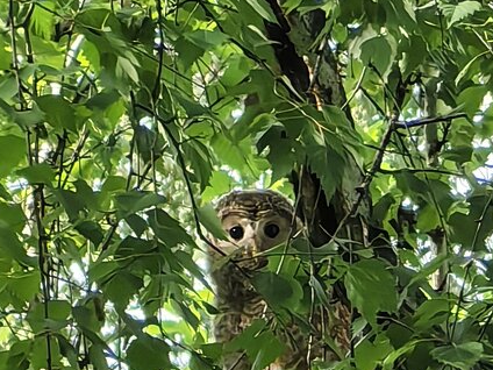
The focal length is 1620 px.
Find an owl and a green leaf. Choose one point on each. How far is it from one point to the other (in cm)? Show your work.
Owl: pixel (243, 300), depth: about 212.5 cm
Green leaf: pixel (371, 287), depth: about 136.1 cm
Gap across the image: about 11.3 cm
Depth gap = 212.5 - 136.1 = 76.4 cm
Total distance = sqrt(gap across the image^2 + depth gap^2) = sqrt(11.3^2 + 76.4^2) = 77.2 cm
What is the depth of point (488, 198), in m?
1.43
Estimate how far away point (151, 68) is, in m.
1.41
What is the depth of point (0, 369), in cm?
132.3
